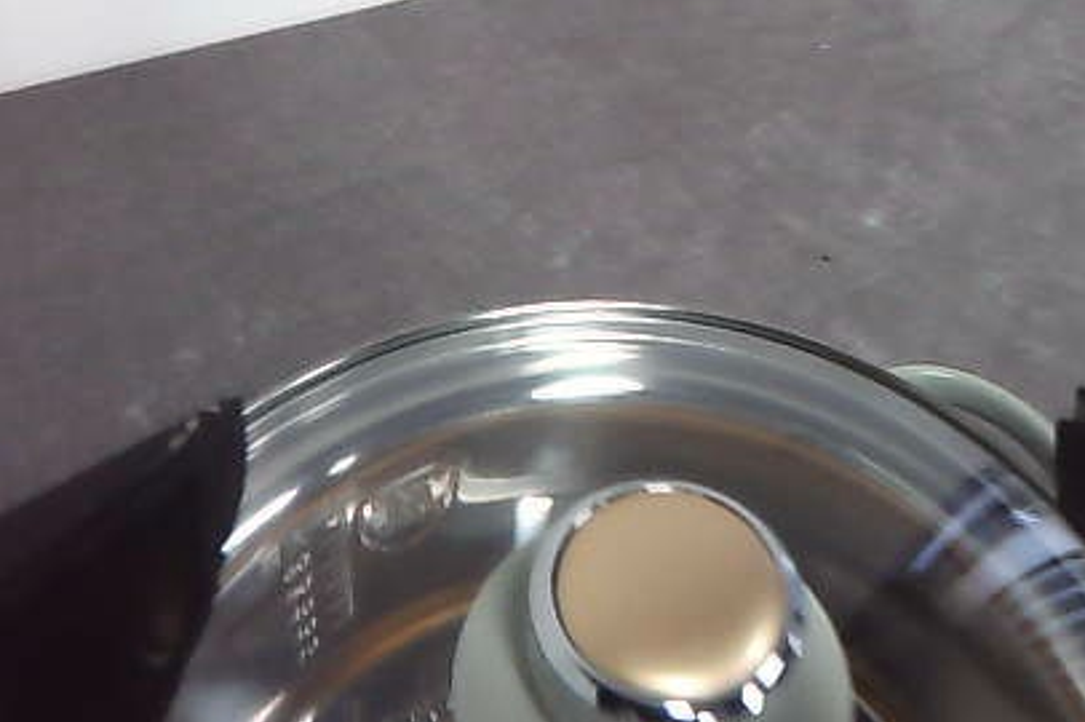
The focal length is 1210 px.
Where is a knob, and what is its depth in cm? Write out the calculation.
Pixel: (680, 619)
Edge pixels: (458, 655), (840, 655)
Size in the image = 840 - 458 = 382 px
True size: about 6.8 cm
Depth = focal length * true size / size in the image = 1210 * 6.8 / 382 = 21.5 cm
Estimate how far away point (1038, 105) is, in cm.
68.0
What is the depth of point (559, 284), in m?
0.532
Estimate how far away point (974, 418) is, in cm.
32.7
